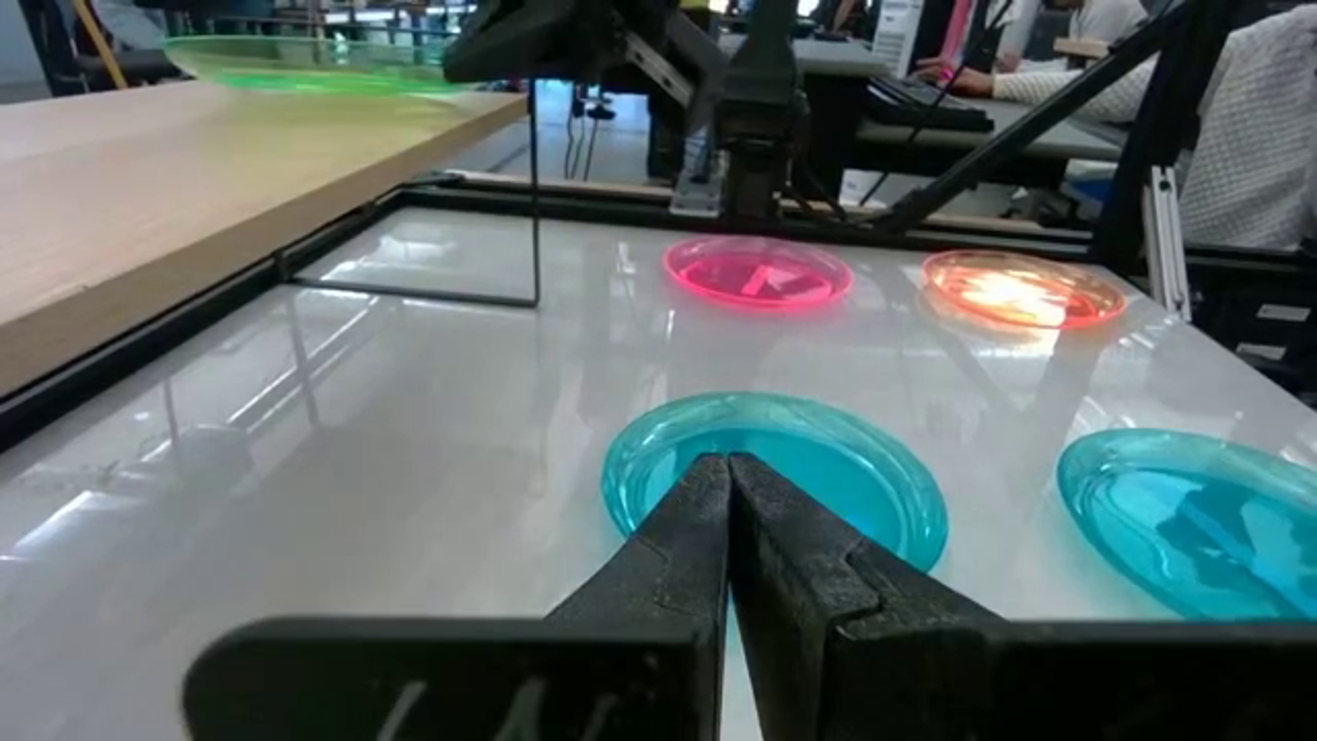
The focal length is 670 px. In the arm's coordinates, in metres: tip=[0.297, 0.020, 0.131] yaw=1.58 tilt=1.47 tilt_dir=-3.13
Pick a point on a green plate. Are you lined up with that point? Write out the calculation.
Green plate: pixel (268, 62)
Where the gripper would land, going straight down: below the picture
Error right in the picture: about -0.229 m
Error up in the picture: about 0.304 m
Picture right, in the arm's axes = (cos(yaw), sin(yaw)) = (cos(1.58), sin(1.58)) = (-0.009, 1.000)
Picture up, in the arm's axes = (-sin(yaw), cos(yaw)) = (-1.000, -0.009)
Move = error right * picture right + error up * picture up = -0.229 * (-0.009, 1.000) + 0.304 * (-1.000, -0.009) = (-0.302, -0.232) m
Target = tip + move = (0.297, 0.020) + (-0.302, -0.232) = (-0.005, -0.212) m
Length of the move = sqrt((-0.302)^2 + (-0.232)^2) = 0.381 m
Lined up (within 0.02 m)? 0.381 >= 0.02, so no
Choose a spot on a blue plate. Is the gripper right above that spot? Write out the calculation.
Blue plate: pixel (826, 449)
Where the gripper would land, going straight down: below the picture
Error right in the picture: about 0.078 m
Error up in the picture: about 0.200 m
Picture right, in the arm's axes = (cos(yaw), sin(yaw)) = (cos(1.58), sin(1.58)) = (-0.009, 1.000)
Picture up, in the arm's axes = (-sin(yaw), cos(yaw)) = (-1.000, -0.009)
Move = error right * picture right + error up * picture up = 0.078 * (-0.009, 1.000) + 0.200 * (-1.000, -0.009) = (-0.201, 0.076) m
Target = tip + move = (0.297, 0.020) + (-0.201, 0.076) = (0.096, 0.096) m
Length of the move = sqrt((-0.201)^2 + 0.076^2) = 0.215 m
Lined up (within 0.02 m)? 0.215 >= 0.02, so no
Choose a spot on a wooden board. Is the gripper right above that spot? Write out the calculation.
Wooden board: pixel (167, 178)
Where the gripper would land, going straight down: below the picture
Error right in the picture: about -0.178 m
Error up in the picture: about 0.136 m
Picture right, in the arm's axes = (cos(yaw), sin(yaw)) = (cos(1.58), sin(1.58)) = (-0.009, 1.000)
Picture up, in the arm's axes = (-sin(yaw), cos(yaw)) = (-1.000, -0.009)
Move = error right * picture right + error up * picture up = -0.178 * (-0.009, 1.000) + 0.136 * (-1.000, -0.009) = (-0.134, -0.179) m
Target = tip + move = (0.297, 0.020) + (-0.134, -0.179) = (0.163, -0.159) m
Length of the move = sqrt((-0.134)^2 + (-0.179)^2) = 0.224 m
Lined up (within 0.02 m)? 0.224 >= 0.02, so no
